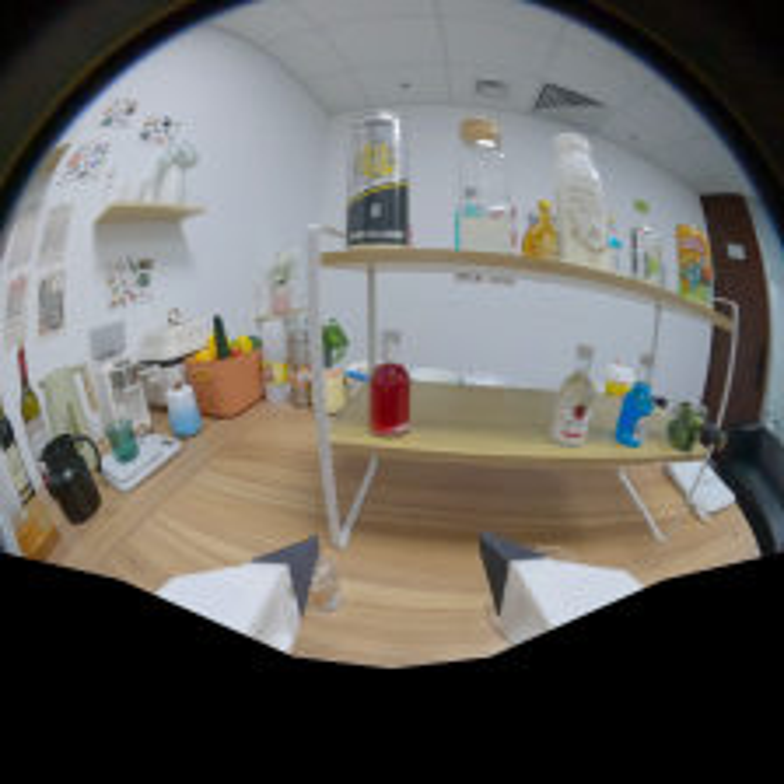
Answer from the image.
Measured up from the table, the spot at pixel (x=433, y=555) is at 0.000 metres.
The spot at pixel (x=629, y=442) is 0.166 metres above the table.
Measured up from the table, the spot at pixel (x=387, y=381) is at 0.216 metres.
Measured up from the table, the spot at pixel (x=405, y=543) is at 0.000 metres.
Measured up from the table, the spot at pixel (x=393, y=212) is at 0.364 metres.
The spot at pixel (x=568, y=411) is 0.197 metres above the table.
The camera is 0.299 metres above the table.
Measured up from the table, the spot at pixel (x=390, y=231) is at 0.347 metres.
